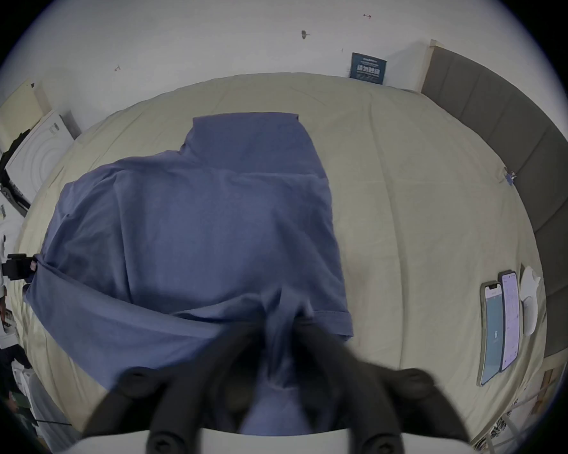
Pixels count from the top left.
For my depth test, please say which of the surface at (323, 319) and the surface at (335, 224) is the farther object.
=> surface at (335, 224)
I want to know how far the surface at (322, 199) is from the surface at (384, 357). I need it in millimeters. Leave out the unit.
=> 163
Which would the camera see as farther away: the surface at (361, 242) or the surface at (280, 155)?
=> surface at (280, 155)
